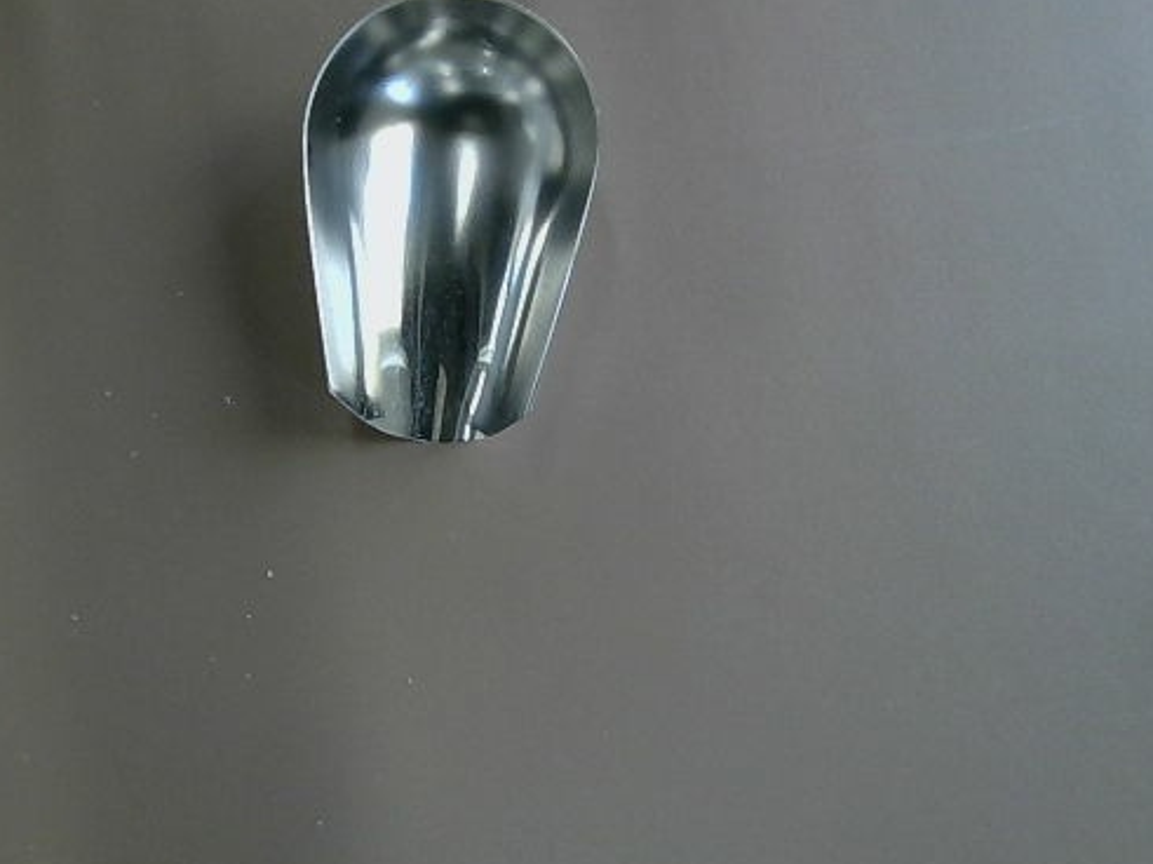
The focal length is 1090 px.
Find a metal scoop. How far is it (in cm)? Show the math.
Pixel: (452, 116)
Edge pixels: (306, 135), (595, 135)
Span in pixels = 595 - 306 = 289 px
True span ≈ 9.5 cm
Depth = focal length * true span / span in pixels = 1090 * 9.5 / 289 = 35.8 cm
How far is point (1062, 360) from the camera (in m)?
0.383
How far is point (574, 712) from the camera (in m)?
0.375
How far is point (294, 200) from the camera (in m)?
0.394
